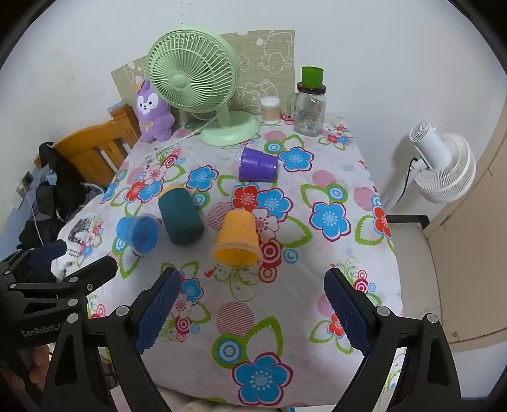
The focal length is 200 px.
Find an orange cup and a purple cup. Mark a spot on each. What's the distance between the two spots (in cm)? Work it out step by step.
Orange cup: at (236, 246), depth ≈ 25.3 cm
Purple cup: at (257, 166), depth ≈ 36.3 cm
Gap across the image ≈ 13.8 cm
Depth gap = 36.3 - 25.3 = 11.0 cm
Straight-line distance = √(gap across the image² + depth gap²) = √(13.8² + 11.0²) = 17.6 cm
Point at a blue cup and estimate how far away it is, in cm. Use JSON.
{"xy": [138, 232], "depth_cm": 31.4}
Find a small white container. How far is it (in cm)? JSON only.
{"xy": [270, 105], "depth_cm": 47.6}
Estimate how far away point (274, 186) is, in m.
0.40
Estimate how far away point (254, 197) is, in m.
0.39
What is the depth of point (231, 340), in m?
0.25
